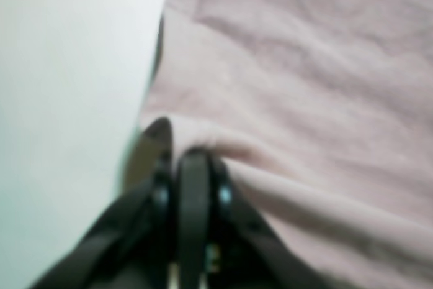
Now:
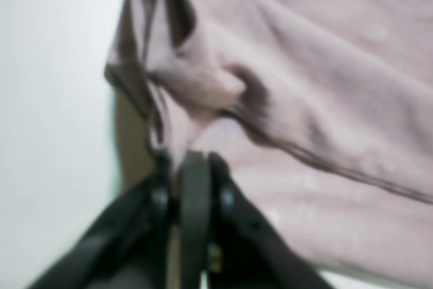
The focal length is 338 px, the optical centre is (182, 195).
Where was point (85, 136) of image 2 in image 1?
[148, 43]
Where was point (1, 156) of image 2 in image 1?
[97, 54]
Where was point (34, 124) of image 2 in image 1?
[117, 34]
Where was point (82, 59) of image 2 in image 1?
out of view
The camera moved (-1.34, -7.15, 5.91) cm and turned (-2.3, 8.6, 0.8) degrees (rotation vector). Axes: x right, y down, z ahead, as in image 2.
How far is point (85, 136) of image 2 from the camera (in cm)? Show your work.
Match in image 1: (148, 43)
Lens distortion: small
With the camera's turn undone = (148, 43) rotated by (2.3, -8.6, -0.8) degrees = (92, 23)
Shift in y = 23 - 136 = -113 px
Pixels from centre = 23 - 195 = -172 px
Depth = (focal length * move down - pixels from centre * move ahead) / shift = (338 * (-7.15) - (-172) * 5.91) / (-113) = (-2416.7 - (-1016.52)) / (-113) = -1400.18 / (-113) = 12.4 cm
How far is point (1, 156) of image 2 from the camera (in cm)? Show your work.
Match in image 1: (97, 54)
Lens distortion: small
With the camera's turn undone = (97, 54) rotated by (2.3, -8.6, -0.8) degrees = (36, 32)
Shift in y = 32 - 156 = -124 px
Pixels from centre = 32 - 195 = -163 px
Depth = (focal length * move down - pixels from centre * move ahead) / shift = (338 * (-7.15) - (-163) * 5.91) / (-124) = (-2416.7 - (-963.33)) / (-124) = -1453.37 / (-124) = 11.7 cm
